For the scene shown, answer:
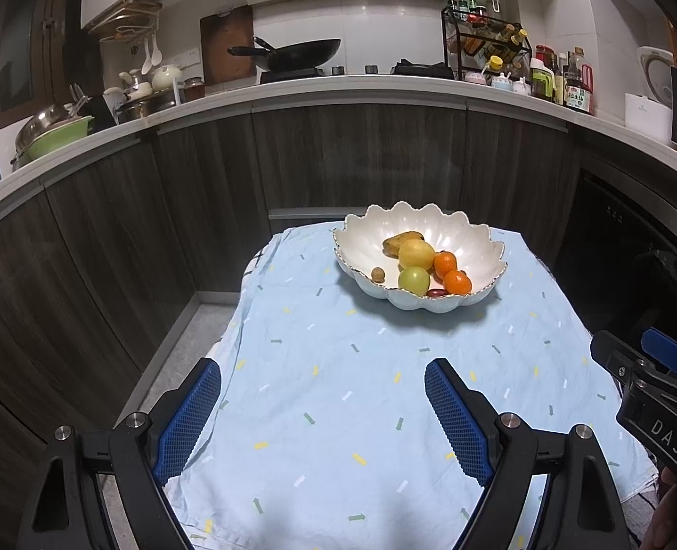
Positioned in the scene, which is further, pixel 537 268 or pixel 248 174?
pixel 248 174

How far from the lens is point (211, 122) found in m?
0.700

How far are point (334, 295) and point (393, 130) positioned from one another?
0.507 meters

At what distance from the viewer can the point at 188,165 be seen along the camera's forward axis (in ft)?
2.569

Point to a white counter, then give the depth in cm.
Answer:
[326,88], 61.8 cm

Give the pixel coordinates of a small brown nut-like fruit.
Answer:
(378, 275)

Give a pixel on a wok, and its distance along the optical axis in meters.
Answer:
(298, 55), 0.740 meters

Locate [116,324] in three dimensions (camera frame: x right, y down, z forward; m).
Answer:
(-0.633, 0.139, 0.640)

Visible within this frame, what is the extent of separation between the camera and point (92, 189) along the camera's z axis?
1.718 feet

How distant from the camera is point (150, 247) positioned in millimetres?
805

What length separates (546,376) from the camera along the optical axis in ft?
0.936

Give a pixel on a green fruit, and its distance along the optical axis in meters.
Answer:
(413, 279), 0.396 meters

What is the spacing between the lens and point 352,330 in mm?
381

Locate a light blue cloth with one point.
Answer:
(350,387)

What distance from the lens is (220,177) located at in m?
0.805

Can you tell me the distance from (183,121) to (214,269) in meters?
0.553

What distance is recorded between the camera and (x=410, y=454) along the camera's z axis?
23.5cm

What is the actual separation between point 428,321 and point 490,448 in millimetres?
340

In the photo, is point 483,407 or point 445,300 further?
point 445,300

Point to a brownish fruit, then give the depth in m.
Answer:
(399, 242), 0.494 m

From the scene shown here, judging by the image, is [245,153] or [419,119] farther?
[245,153]

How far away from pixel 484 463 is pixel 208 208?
38.46 inches

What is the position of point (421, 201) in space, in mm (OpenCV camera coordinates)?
(243, -213, 803)
